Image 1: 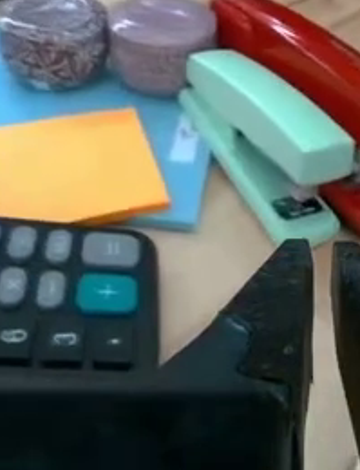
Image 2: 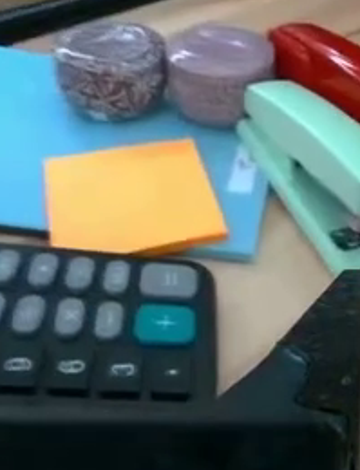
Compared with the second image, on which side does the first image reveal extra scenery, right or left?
right

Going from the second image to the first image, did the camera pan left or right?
right

